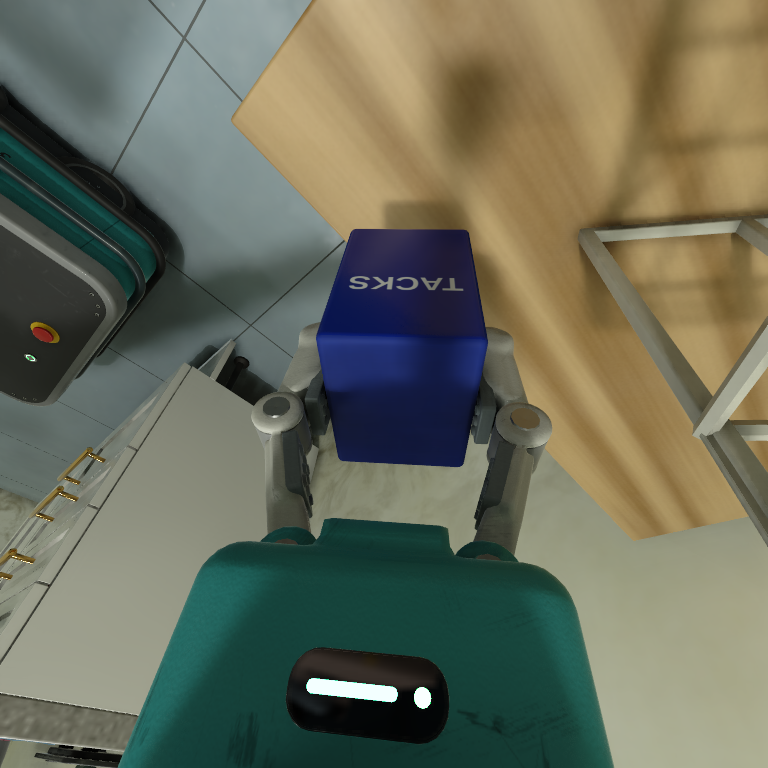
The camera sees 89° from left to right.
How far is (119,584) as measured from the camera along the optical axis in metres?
0.636

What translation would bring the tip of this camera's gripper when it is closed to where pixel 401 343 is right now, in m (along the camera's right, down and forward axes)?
(-0.002, -0.003, -0.033)

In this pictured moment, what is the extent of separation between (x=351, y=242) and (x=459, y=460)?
7.5 cm

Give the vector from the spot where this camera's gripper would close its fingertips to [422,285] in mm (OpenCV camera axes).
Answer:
(4, -19, -18)

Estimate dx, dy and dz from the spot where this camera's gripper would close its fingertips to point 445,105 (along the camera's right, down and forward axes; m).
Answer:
(0.020, -0.109, 0.042)

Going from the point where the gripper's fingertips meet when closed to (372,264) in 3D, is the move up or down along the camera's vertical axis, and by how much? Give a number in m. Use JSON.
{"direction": "up", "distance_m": 0.028}

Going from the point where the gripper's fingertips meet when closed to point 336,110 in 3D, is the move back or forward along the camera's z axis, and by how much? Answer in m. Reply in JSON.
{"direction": "forward", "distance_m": 0.046}

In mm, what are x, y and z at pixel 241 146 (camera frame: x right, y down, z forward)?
(-264, -439, 720)

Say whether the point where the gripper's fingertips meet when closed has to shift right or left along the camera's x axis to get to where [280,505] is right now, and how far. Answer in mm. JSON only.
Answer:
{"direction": "left", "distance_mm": 28}

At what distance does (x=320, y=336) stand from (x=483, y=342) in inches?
1.44

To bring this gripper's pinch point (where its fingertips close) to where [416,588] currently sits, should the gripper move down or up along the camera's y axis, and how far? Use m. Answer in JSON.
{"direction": "down", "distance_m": 0.035}

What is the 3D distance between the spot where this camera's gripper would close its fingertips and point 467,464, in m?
0.618

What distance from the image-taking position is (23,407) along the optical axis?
4.407 feet

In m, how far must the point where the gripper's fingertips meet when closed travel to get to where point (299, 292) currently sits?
0.863

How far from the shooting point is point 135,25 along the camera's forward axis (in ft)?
2.008

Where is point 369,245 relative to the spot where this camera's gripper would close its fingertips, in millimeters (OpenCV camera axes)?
(-10, -36, 0)

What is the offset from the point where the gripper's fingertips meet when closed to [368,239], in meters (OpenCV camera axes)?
(-0.011, -0.039, 0.003)

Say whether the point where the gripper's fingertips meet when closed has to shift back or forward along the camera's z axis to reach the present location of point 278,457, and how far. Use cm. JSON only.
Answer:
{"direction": "back", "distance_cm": 3.3}

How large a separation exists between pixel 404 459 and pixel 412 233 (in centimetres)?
7.2

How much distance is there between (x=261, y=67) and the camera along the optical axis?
0.636 meters
